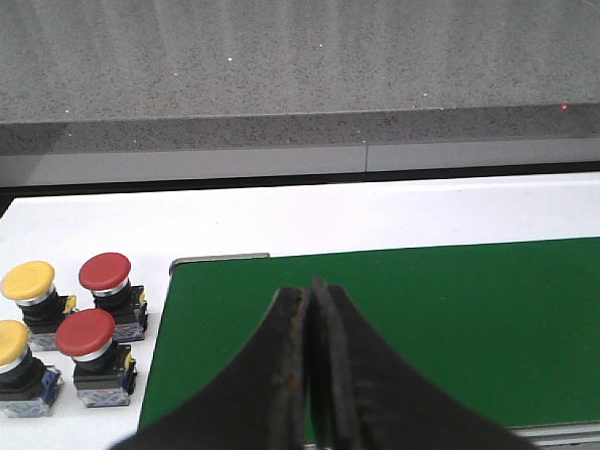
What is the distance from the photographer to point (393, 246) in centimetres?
50.2

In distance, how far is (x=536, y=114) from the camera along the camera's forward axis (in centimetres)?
52.5

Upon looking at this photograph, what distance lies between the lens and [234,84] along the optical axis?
1.897 feet

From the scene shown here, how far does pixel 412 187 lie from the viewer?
57.3 centimetres

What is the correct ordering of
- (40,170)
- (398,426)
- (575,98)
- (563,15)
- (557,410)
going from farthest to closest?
(563,15), (40,170), (575,98), (557,410), (398,426)

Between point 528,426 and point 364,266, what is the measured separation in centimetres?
15.2

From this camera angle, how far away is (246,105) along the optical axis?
0.537 metres

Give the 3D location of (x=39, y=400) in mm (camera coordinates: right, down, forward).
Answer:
(-186, 125, 364)

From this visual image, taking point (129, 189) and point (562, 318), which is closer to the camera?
point (562, 318)

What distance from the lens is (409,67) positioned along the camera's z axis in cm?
59.8

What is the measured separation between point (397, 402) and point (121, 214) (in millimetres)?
531

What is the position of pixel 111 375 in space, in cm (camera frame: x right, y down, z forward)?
(-13.4, 10.6, 35.9)

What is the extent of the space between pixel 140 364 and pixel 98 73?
381 mm

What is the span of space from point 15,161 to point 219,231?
0.819 feet

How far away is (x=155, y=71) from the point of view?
61.1cm

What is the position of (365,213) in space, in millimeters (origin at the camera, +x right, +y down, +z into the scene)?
(73, -12, 541)

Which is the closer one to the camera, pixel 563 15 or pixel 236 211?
pixel 236 211

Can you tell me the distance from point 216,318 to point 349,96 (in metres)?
0.307

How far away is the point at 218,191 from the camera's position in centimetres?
58.1

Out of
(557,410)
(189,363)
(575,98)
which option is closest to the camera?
(557,410)

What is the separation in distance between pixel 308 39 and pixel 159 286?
16.00 inches

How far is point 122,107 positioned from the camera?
54.3 cm

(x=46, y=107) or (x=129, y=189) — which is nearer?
(x=46, y=107)
